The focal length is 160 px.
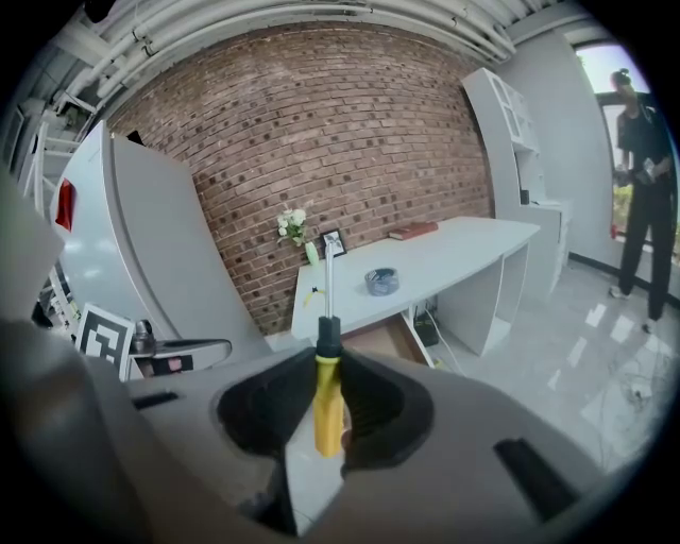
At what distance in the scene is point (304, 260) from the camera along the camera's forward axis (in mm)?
895

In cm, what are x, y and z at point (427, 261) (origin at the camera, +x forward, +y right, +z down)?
(50.6, 31.9, -3.0)

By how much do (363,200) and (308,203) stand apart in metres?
0.31

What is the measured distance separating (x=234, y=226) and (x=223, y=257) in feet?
0.61

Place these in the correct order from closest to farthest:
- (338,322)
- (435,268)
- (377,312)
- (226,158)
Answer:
1. (338,322)
2. (377,312)
3. (435,268)
4. (226,158)

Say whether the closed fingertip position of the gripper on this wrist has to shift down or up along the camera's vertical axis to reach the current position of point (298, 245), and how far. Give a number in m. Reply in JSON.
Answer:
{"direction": "up", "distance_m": 0.181}

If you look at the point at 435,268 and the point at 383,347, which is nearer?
the point at 435,268

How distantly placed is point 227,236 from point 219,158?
42.6cm

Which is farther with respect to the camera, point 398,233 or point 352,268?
point 398,233

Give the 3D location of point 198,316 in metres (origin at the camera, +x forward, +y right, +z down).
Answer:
(0.448, -0.475, 0.158)

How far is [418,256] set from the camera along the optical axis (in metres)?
0.57

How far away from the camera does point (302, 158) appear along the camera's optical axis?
2.397ft

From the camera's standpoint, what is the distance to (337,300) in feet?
1.50

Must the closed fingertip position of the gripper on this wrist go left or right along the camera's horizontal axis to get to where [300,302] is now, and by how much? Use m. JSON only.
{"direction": "left", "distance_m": 0.106}

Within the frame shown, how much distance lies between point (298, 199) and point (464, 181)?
1247mm

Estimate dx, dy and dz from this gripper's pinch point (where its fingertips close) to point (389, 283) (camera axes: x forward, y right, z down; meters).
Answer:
(0.286, 0.145, -0.021)

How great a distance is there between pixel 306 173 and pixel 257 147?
0.30 m

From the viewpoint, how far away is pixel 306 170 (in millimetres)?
754

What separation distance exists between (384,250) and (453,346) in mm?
800

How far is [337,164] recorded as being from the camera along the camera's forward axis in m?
0.77

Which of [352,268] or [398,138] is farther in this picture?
[398,138]

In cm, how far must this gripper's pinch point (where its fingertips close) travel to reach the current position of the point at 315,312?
33.1

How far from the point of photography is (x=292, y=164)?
2.392 ft

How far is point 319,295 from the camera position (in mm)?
513

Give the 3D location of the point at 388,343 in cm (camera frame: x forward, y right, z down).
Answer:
(52.5, 19.0, 25.9)

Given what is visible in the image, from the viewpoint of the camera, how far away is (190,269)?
48.3cm

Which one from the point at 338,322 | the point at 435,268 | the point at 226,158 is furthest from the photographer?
the point at 226,158
